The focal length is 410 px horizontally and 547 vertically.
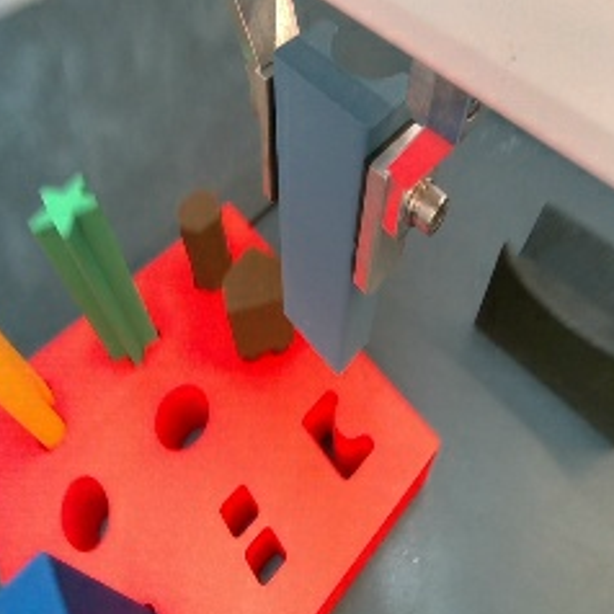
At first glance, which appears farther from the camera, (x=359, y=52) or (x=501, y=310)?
(x=359, y=52)

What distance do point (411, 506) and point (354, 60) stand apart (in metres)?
0.366

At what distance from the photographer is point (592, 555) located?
0.262 metres

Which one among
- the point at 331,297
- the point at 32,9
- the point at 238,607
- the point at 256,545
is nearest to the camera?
the point at 331,297

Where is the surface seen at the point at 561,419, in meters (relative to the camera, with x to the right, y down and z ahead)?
(0.192, 0.063, 0.305)

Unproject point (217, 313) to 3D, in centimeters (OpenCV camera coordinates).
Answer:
(-6.7, 0.4, 30.3)

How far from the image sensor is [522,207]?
1.339 feet

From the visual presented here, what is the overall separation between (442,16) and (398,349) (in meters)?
0.282

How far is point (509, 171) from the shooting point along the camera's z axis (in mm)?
434

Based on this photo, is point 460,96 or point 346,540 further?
point 346,540

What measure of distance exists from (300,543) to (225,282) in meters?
0.123

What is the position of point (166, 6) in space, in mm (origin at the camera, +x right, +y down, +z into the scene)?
(-128, -206, 362)

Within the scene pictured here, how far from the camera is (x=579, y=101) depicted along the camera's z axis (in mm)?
61

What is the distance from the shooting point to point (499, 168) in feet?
1.431

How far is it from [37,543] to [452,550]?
257mm

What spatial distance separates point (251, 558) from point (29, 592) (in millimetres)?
130

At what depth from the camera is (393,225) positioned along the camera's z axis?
11.5 cm

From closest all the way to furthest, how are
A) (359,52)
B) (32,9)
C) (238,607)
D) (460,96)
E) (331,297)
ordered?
(460,96), (331,297), (238,607), (32,9), (359,52)

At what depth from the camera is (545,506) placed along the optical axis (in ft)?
0.909

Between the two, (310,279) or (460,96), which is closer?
(460,96)

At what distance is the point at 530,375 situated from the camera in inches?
12.72

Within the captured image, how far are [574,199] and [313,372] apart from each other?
0.320 meters

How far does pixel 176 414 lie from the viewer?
288 mm
